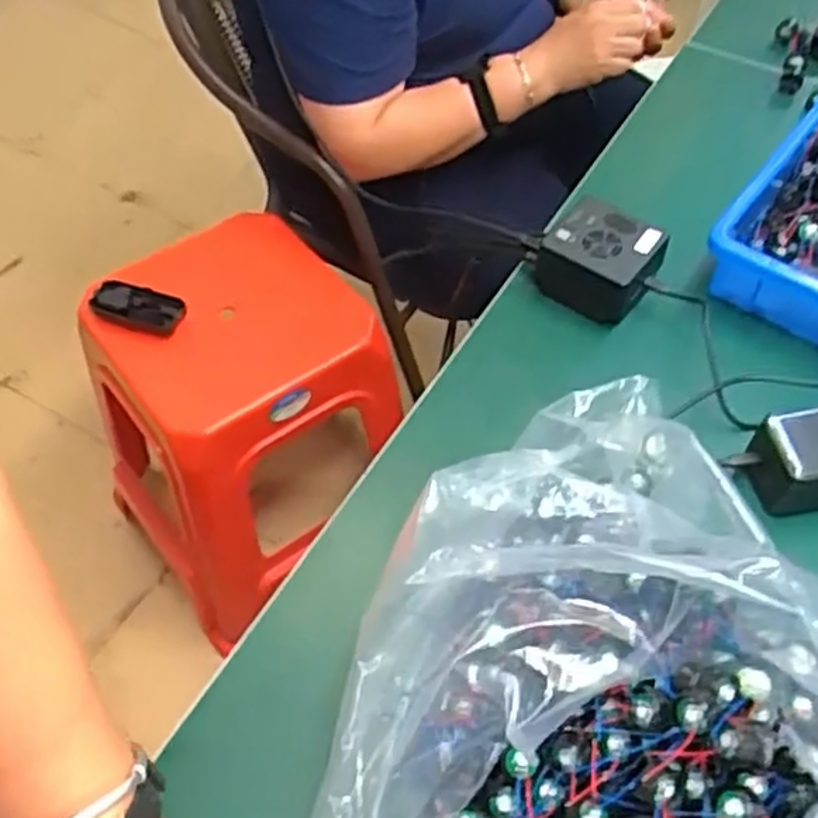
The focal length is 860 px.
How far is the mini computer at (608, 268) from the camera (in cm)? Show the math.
Opposite edges: (543, 235), (646, 289)
Actual size ≈ 9.0 cm
Apparent size = √((646 - 543)² + (289 - 235)²) = 116 px
Depth = focal length × actual size / apparent size = 860 × 9.0 / 116 = 66.7 cm
